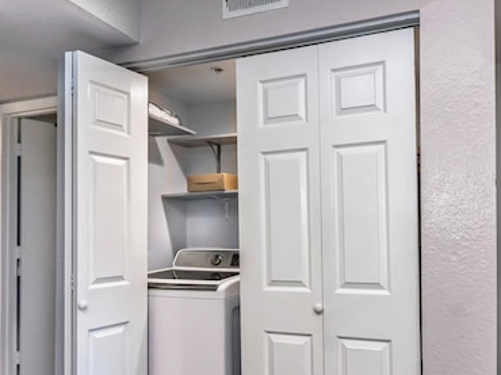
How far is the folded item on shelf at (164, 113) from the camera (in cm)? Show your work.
Edges: (148, 106), (181, 123)
Physical span ≈ 21.4 cm
Span in the image = √((181 − 148)² + (123 − 106)²) = 37 px
Focal length ≈ 450 px
Distance from the camera = focal length × physical span / span in the image = 450 × 21.4 / 37 = 260.3 cm
